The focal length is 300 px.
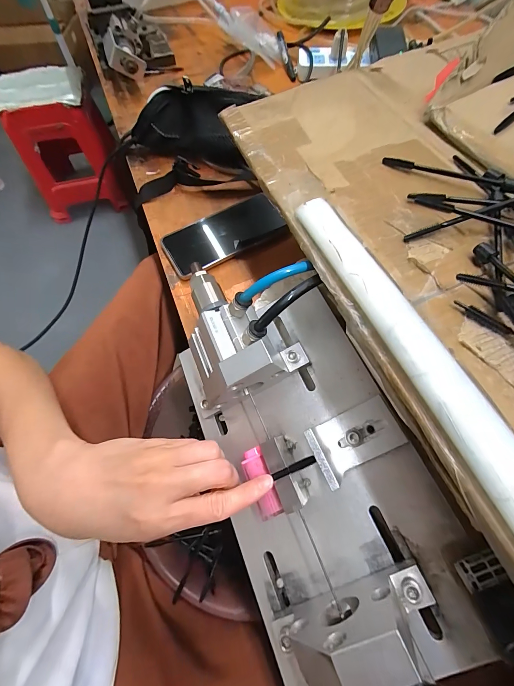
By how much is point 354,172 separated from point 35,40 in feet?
8.767

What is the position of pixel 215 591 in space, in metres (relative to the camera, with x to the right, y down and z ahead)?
(-0.053, 0.306, 0.417)

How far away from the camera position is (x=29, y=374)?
0.314 metres

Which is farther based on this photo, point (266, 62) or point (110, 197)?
point (110, 197)

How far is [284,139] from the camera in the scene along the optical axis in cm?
27.1

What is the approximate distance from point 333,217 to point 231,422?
0.197 m

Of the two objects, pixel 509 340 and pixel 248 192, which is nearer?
pixel 509 340

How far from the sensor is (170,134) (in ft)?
1.404

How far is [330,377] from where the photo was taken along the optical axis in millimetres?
265

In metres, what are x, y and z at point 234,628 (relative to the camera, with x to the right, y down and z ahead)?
(-0.027, 0.328, 0.394)

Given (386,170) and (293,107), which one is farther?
(293,107)

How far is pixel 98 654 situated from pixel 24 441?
0.783 feet

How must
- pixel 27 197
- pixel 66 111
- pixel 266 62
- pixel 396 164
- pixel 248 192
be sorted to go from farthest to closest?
pixel 27 197 > pixel 66 111 > pixel 266 62 > pixel 248 192 > pixel 396 164

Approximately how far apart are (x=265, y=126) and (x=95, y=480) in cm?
33.9

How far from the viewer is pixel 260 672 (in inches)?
14.44

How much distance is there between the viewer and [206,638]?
1.235 ft

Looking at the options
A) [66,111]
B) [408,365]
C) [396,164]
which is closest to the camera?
[408,365]

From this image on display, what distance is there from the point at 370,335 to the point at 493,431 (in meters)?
0.073

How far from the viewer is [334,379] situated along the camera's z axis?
26.4cm

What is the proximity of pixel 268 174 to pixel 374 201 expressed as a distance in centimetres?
9.5

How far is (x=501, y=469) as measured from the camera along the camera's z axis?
147mm

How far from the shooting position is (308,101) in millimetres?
288

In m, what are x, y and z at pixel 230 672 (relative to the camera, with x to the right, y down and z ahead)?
(-0.028, 0.338, 0.357)
